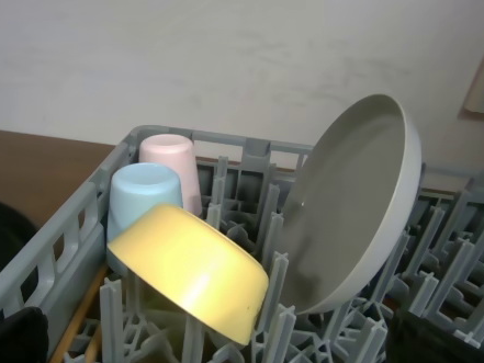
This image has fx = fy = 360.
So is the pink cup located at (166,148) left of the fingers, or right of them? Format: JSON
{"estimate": "left"}

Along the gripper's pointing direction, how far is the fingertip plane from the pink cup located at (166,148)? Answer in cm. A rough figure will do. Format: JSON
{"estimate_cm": 28}

